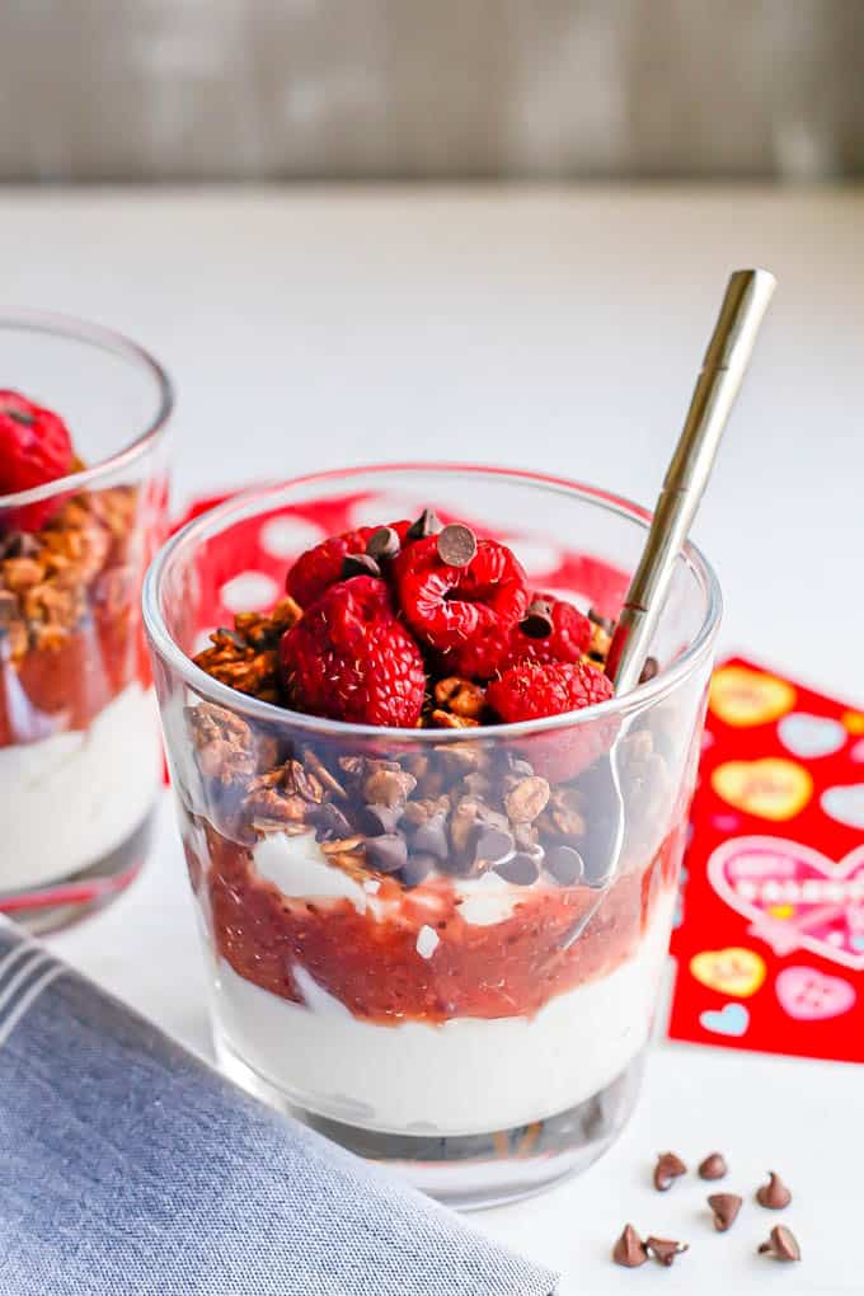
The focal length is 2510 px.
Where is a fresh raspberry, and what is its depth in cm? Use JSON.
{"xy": [353, 658], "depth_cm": 35.9}
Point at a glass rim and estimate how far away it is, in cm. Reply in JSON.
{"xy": [394, 733], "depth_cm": 34.0}
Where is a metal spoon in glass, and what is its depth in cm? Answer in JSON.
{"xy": [670, 539], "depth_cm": 37.7}
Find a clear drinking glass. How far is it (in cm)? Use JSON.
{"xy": [460, 943], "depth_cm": 35.4}
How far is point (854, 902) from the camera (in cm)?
43.6
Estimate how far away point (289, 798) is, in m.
0.351
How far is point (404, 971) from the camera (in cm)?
35.7
